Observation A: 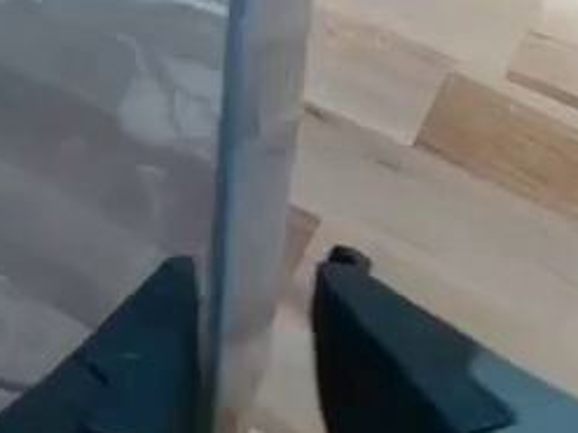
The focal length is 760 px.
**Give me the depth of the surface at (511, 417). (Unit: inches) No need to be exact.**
3 inches

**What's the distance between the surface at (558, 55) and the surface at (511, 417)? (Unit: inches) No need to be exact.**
12 inches

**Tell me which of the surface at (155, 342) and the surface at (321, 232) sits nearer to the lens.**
The surface at (155, 342)

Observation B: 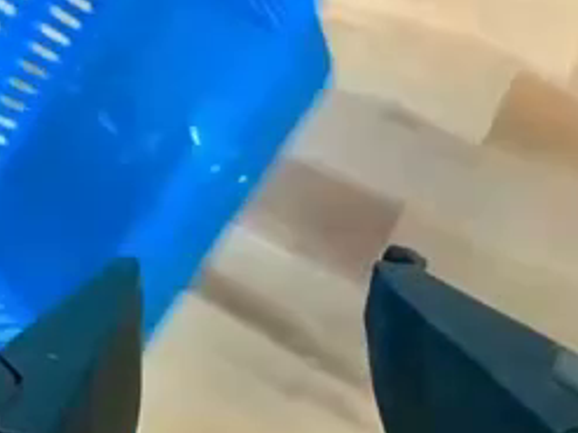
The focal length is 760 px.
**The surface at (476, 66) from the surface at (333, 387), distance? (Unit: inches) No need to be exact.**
7 inches

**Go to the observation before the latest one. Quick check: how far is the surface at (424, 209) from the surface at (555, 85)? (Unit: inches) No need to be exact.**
3 inches

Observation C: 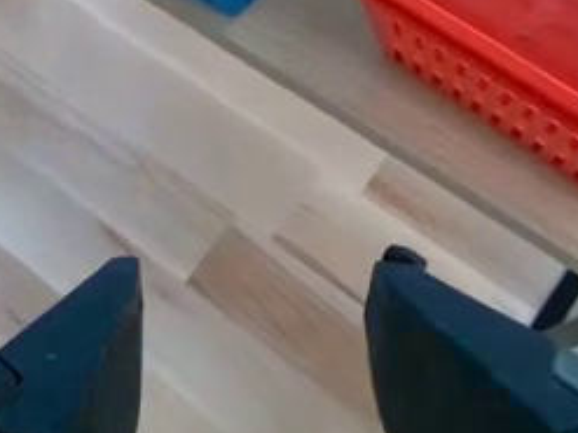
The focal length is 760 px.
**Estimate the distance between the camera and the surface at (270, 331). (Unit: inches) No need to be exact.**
15 inches

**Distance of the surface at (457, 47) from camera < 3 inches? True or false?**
False

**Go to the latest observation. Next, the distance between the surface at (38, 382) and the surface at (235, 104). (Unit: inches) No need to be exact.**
14 inches

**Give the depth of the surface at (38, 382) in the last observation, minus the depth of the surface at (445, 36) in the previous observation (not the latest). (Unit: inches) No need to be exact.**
-13 inches

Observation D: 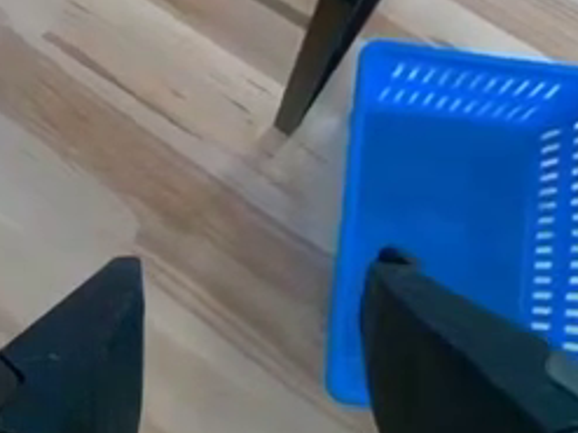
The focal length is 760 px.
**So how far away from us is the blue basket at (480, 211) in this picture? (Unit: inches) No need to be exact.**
15 inches

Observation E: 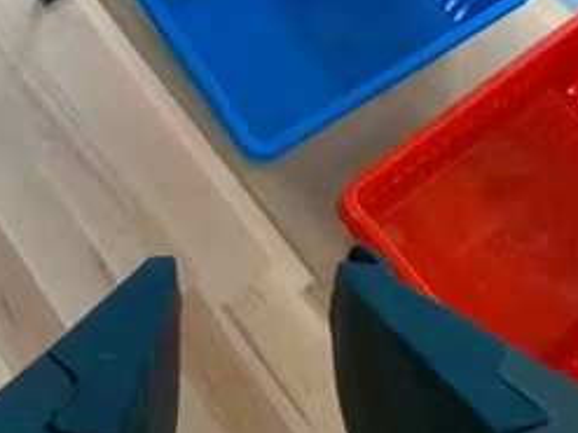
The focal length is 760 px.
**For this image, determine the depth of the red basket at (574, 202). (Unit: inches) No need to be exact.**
15 inches

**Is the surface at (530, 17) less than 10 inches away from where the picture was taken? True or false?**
False

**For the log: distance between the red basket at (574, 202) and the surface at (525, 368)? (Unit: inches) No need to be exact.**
12 inches

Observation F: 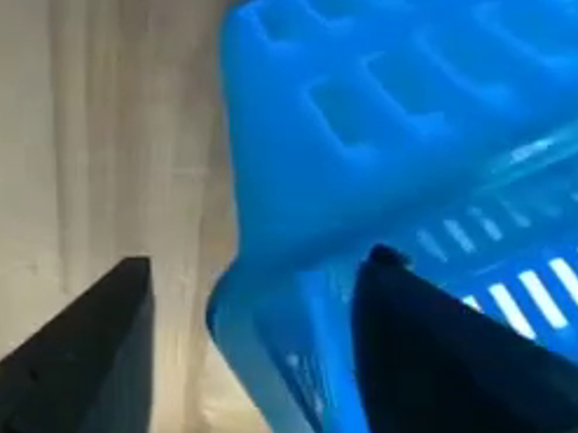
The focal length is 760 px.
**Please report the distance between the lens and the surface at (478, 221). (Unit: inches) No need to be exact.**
6 inches

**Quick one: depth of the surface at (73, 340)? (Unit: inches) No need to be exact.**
3 inches

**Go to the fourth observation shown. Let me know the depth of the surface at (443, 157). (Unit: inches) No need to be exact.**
15 inches

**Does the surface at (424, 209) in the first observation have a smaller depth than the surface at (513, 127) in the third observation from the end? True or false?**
True

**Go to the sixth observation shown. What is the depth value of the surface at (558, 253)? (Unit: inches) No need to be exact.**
6 inches

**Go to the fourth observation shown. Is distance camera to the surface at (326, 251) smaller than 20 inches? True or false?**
True

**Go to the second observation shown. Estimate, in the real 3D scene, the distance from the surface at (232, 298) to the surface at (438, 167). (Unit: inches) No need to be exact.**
5 inches

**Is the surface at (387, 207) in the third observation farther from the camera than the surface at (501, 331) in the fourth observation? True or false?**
True

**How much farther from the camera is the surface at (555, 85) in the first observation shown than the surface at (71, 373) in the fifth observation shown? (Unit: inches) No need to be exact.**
10 inches

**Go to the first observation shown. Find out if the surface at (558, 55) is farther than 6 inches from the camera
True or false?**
True

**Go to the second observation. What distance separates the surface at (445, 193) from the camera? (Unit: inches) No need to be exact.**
15 inches

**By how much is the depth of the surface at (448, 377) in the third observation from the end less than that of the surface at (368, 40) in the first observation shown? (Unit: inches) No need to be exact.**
10 inches

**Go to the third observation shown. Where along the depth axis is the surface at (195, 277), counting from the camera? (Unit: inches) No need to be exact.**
15 inches

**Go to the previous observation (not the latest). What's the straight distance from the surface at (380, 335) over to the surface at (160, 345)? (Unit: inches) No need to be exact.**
1 inch

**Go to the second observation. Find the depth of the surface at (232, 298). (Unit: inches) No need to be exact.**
16 inches

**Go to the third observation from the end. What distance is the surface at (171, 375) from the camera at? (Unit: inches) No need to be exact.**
14 inches

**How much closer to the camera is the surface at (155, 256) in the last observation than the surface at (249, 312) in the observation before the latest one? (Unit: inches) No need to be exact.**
14 inches

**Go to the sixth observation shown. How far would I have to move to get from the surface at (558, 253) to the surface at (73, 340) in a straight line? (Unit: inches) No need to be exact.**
5 inches

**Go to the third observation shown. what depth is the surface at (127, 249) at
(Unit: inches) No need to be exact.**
16 inches

